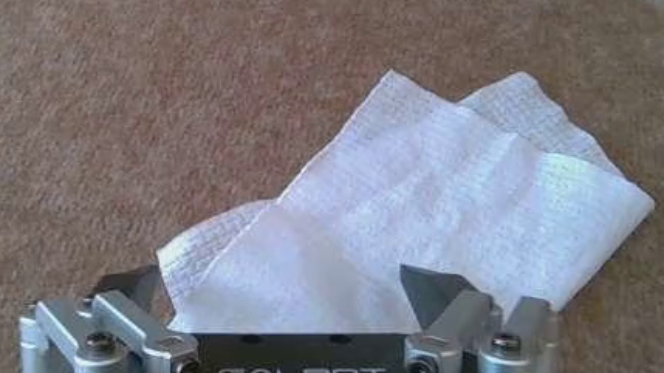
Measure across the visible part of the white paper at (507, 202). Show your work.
Real size ≈ 15.9 cm
Opposite edges: (249, 202), (653, 202)
Size in pixels = 653 − 249 = 404 px
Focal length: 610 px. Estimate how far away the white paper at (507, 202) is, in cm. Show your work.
Depth = focal length × real size ÷ size in pixels = 610 × 15.9 ÷ 404 = 24.0 cm
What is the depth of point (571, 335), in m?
0.219
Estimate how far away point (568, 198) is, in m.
0.238
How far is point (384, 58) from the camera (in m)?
0.287
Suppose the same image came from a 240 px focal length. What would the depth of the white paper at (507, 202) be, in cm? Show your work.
Depth = focal length × real size ÷ size in pixels = 240 × 15.9 ÷ 404 = 9.4 cm
